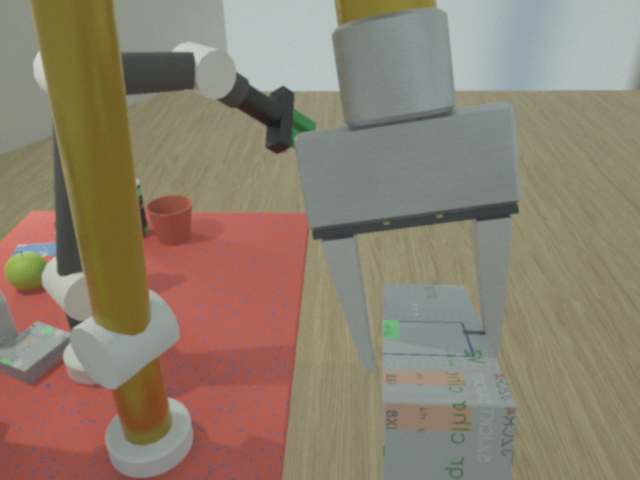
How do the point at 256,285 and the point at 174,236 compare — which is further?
the point at 174,236

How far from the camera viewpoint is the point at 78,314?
75.6 cm

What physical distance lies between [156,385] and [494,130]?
0.494 metres

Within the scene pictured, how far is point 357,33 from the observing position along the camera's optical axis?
0.319 m

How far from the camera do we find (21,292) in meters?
1.021

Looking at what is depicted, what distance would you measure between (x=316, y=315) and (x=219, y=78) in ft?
5.560

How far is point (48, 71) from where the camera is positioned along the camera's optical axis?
443 mm

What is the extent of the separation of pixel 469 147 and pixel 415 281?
232.2 cm

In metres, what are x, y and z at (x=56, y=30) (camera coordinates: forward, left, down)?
(0.419, 0.196, -0.156)

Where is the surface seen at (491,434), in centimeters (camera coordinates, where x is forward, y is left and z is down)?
(29.7, -9.0, 10.2)

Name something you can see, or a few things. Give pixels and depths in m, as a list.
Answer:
- cup [171, 224]: 1.116 m

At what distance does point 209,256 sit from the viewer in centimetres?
111.7

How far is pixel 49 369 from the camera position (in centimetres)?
85.0

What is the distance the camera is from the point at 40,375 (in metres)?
0.837

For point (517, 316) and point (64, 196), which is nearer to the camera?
point (64, 196)

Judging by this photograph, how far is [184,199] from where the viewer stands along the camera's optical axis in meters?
1.172

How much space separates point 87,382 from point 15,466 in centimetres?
14.2

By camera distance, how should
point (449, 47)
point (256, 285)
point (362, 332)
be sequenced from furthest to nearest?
point (256, 285), point (362, 332), point (449, 47)
